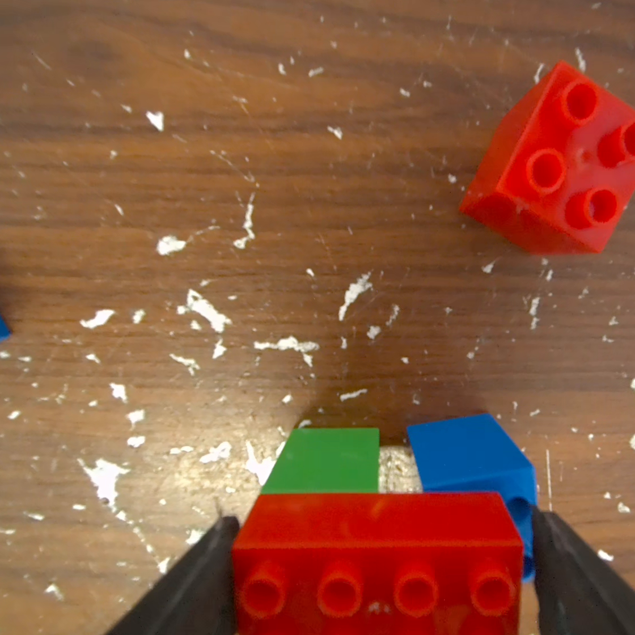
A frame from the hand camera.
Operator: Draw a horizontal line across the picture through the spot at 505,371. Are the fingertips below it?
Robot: yes
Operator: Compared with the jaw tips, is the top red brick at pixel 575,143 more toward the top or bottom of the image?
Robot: top
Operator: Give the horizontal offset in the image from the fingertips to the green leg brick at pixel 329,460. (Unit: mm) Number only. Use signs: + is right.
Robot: -14
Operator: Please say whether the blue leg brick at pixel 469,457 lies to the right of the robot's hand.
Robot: yes
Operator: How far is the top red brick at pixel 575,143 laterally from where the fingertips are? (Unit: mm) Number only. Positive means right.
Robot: 47
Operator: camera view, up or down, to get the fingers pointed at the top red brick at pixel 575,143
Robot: up
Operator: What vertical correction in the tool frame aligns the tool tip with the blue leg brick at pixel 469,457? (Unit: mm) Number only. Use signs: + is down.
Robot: -5
